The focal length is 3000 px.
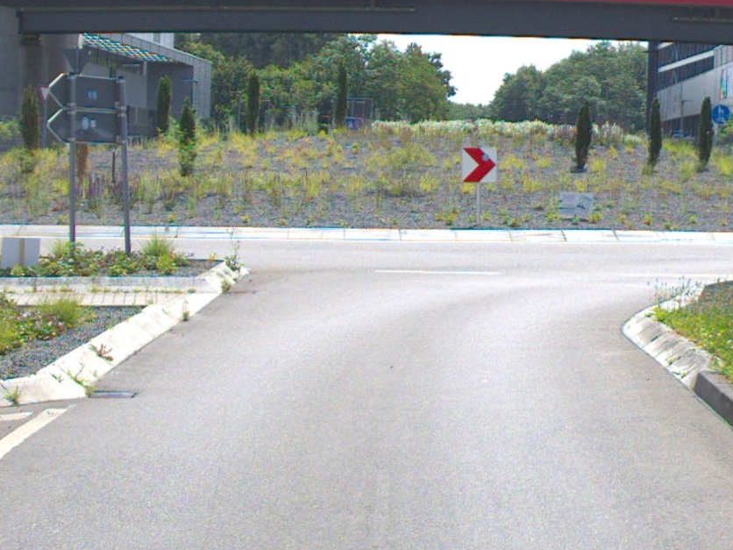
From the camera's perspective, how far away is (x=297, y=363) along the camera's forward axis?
20.7 m

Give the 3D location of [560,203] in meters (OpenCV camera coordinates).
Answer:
(2.97, -1.08, 45.85)

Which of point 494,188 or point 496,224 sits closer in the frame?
point 496,224

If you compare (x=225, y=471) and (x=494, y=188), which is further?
(x=494, y=188)

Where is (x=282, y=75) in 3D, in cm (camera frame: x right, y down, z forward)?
(-173, -406, 6180)

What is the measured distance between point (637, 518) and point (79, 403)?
5.66 m

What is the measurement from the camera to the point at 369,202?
45740 millimetres

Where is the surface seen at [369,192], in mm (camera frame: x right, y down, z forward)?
(45, -1277, 46920)

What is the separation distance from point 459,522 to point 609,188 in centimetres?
3278

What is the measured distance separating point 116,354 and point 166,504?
7.23 meters

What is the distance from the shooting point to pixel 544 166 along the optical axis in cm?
5163

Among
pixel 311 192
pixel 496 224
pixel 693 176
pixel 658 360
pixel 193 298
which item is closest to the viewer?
pixel 658 360

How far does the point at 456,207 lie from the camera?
148ft

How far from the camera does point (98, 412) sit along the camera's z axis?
16.9 m

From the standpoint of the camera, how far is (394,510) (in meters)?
12.6

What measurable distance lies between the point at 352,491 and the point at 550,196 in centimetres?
3332

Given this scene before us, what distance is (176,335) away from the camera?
75.8 feet

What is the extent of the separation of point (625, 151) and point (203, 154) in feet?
25.6

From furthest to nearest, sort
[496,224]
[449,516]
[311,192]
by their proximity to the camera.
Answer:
[311,192] → [496,224] → [449,516]

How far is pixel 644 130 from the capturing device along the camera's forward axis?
57.2m

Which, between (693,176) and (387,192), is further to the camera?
(693,176)

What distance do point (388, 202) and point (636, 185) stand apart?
5.48 m

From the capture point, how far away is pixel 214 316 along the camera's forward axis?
25815 millimetres
